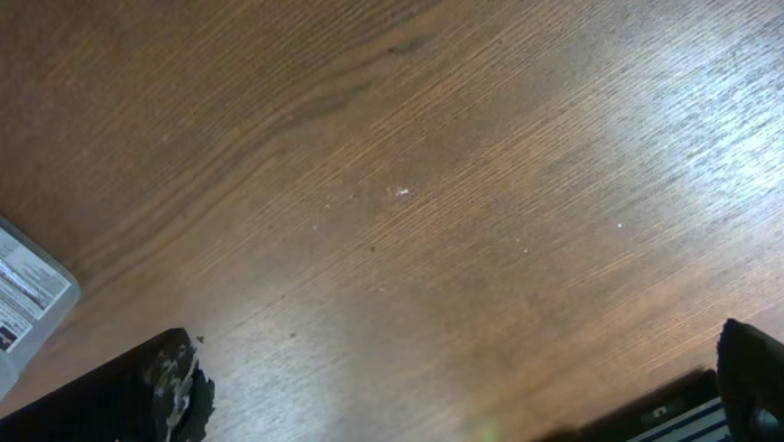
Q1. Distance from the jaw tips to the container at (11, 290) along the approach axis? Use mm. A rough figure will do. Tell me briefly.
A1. Around 143 millimetres forward.

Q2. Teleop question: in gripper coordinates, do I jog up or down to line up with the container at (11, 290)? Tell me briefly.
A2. Go down.

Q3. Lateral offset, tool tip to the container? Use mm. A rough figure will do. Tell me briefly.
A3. About 228 millimetres to the left, I think.

